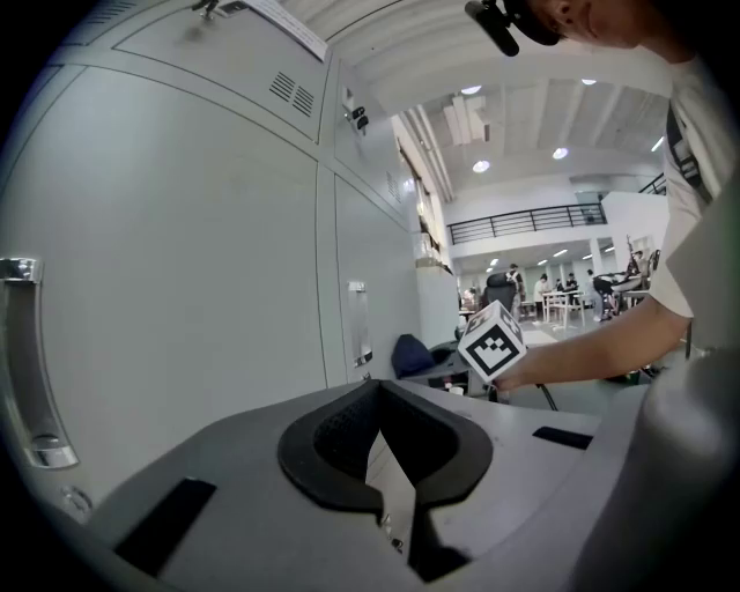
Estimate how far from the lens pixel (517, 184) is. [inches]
Maybe 154.7 inches.

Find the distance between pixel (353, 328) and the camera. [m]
It's 0.212 metres away.

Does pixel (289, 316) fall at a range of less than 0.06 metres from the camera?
nope

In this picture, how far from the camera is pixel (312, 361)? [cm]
Roughly 15.5 centimetres from the viewpoint.

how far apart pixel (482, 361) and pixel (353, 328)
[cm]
About 16.9 centimetres, straight-line.

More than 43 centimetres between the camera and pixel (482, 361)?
nope

